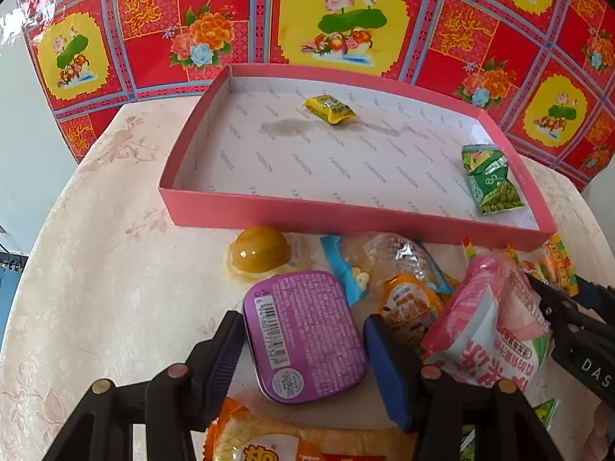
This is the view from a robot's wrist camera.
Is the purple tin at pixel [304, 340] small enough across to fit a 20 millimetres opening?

no

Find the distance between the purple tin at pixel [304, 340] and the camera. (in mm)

113

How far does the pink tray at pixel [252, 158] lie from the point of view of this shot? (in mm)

191

